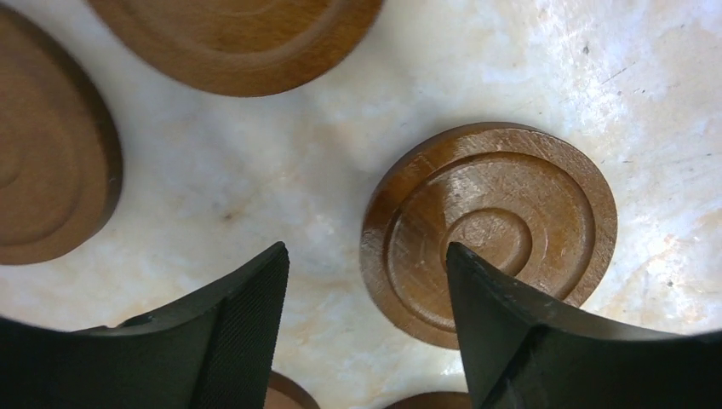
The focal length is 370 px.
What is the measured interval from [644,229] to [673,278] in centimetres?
3.5

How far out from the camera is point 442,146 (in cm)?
14.2

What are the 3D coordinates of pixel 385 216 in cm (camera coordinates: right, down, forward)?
(0.8, 0.5, 15.5)

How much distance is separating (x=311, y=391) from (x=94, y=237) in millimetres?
136

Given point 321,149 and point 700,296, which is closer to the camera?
point 321,149

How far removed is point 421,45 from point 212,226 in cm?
11.7

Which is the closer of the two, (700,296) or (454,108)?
(454,108)

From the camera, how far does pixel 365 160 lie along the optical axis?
0.153 m

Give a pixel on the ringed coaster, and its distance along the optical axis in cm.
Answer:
(502,221), 15.8 cm

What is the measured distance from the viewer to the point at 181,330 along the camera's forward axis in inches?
2.55

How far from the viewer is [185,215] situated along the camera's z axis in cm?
16.4

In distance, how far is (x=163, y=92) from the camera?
143 millimetres

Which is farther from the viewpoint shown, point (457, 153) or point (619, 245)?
point (619, 245)

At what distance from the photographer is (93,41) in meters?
0.136

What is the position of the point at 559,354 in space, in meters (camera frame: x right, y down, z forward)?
(0.033, 0.026, 0.063)

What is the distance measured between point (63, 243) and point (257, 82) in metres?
0.114

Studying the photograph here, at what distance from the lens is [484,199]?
6.00 inches

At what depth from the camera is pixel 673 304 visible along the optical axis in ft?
0.601
